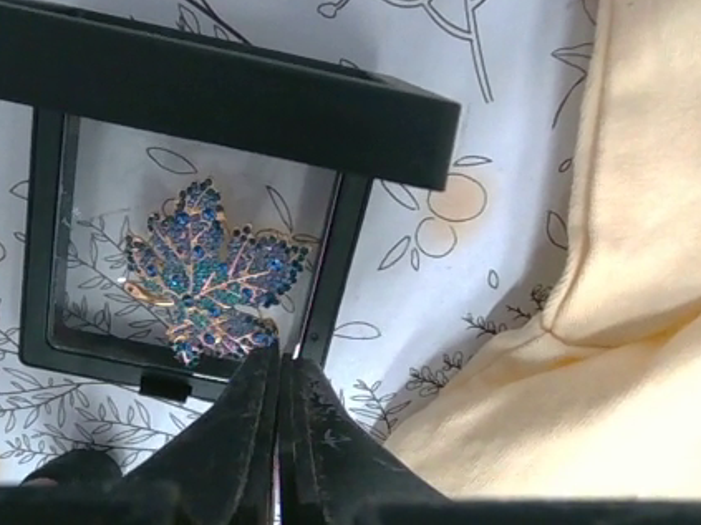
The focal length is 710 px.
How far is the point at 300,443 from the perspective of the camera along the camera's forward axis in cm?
9.3

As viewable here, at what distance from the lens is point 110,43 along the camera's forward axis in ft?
0.24

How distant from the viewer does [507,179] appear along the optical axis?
0.16 metres

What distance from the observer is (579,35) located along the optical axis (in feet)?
0.48

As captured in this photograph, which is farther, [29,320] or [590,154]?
[29,320]

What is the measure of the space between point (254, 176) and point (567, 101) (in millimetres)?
67

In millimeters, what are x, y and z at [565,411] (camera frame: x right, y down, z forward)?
(44, 31, 149)

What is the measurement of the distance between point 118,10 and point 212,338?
7.1 centimetres

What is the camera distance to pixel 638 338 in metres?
0.15

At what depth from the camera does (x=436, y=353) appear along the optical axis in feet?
0.56

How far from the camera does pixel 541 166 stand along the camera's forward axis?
156 mm

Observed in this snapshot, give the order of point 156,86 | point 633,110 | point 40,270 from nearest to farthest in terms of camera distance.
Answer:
point 156,86, point 633,110, point 40,270

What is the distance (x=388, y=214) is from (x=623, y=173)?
48 mm

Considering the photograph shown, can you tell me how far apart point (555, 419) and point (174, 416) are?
3.57 inches

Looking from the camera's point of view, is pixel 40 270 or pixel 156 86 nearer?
pixel 156 86

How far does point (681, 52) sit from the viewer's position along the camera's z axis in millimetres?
129

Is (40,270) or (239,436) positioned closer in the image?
(239,436)

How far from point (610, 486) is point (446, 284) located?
71 mm

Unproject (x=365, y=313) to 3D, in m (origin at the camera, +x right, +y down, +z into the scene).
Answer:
(0.003, 0.012, 0.167)

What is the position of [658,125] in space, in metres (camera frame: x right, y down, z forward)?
(0.055, -0.025, 0.134)

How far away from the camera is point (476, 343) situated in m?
0.17

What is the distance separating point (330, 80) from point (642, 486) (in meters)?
0.15

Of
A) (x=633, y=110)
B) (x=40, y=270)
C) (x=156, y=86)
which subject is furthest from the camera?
(x=40, y=270)
